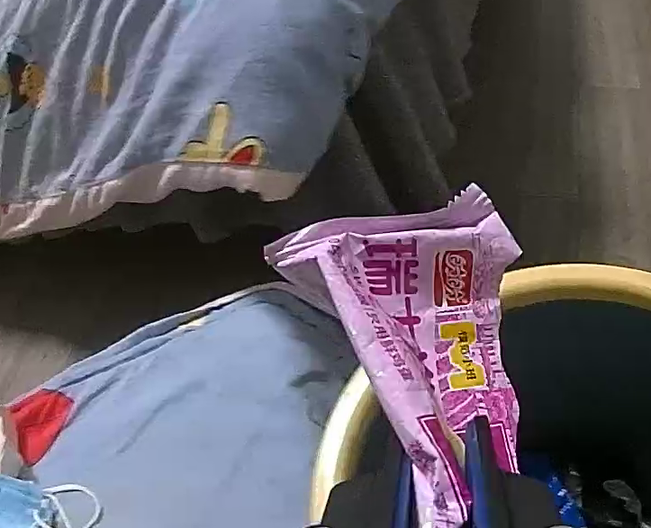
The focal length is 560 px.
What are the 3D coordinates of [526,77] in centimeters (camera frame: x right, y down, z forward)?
(36.2, -35.8, 95.1)

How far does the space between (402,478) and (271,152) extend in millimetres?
263

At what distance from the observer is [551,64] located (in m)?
0.963

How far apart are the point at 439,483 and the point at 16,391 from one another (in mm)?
894

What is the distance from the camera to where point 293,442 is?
313 millimetres

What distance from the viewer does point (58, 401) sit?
15.51 inches

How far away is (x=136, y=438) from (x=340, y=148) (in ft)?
0.921

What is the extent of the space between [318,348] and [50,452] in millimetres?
225

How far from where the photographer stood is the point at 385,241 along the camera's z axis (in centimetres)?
13.2

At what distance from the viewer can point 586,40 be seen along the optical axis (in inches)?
39.65

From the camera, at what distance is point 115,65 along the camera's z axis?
1.546ft

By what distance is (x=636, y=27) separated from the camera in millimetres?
1007

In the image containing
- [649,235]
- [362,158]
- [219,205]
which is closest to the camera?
[362,158]

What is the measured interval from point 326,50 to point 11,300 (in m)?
0.914

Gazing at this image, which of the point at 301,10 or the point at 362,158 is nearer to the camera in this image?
the point at 301,10

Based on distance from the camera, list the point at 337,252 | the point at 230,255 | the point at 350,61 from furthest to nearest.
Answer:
the point at 230,255
the point at 350,61
the point at 337,252

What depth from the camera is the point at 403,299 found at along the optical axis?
0.126 meters

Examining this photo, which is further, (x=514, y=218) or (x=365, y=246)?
(x=514, y=218)

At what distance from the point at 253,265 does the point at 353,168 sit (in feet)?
1.149

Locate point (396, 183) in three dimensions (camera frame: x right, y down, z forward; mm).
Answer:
(65, -76, 514)

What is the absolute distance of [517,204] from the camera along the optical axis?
0.726 meters

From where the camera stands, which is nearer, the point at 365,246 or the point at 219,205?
the point at 365,246

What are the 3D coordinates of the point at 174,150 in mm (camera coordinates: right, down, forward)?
(-110, -81, 383)
